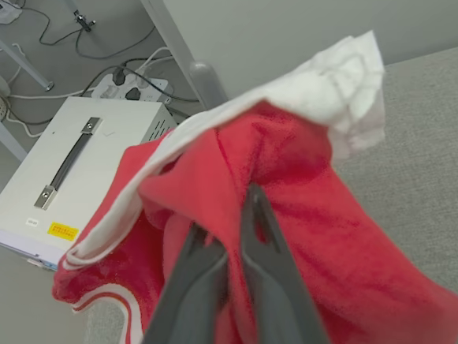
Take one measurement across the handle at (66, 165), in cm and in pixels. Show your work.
True size ≈ 11.1 cm
Edges: (52, 188), (87, 133)
Apparent size = √((87 − 52)² + (188 − 133)²) = 65 px
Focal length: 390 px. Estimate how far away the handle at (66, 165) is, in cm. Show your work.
Depth = focal length × true size ÷ apparent size = 390 × 11.1 ÷ 65 = 66.6 cm
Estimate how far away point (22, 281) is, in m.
0.790
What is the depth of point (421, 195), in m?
0.237
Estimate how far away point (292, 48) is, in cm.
53.3
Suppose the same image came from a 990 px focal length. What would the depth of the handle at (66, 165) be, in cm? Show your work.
Depth = focal length × true size ÷ apparent size = 990 × 11.1 ÷ 65 = 169.1 cm
